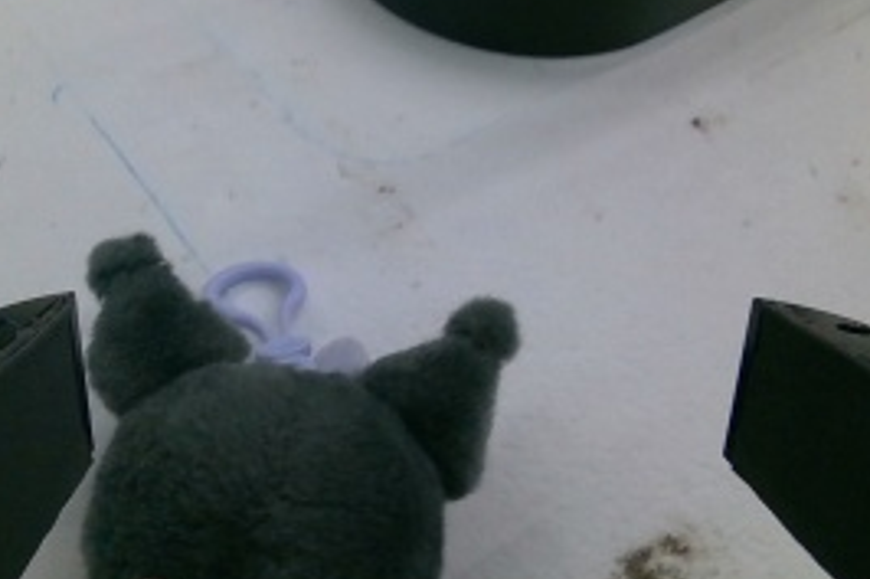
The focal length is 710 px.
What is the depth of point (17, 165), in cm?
22.3
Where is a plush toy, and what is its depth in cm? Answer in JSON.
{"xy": [282, 475], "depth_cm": 11.7}
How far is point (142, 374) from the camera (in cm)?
14.5
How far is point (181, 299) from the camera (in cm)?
15.4
